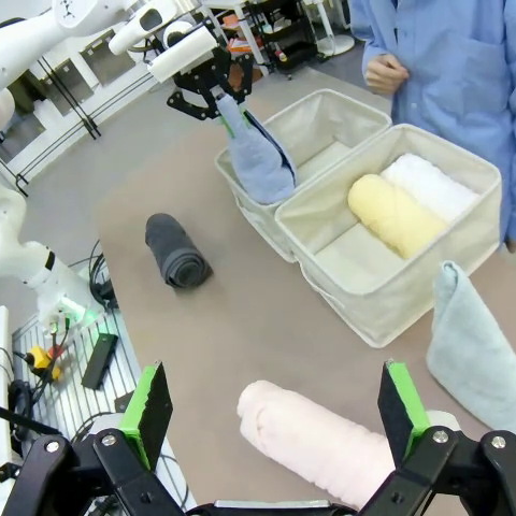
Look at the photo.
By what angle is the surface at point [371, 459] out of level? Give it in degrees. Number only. 12
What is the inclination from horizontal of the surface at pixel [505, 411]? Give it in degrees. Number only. 59
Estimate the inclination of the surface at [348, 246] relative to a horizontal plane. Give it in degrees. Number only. 1
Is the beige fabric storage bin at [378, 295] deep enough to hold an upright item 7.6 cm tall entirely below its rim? Yep
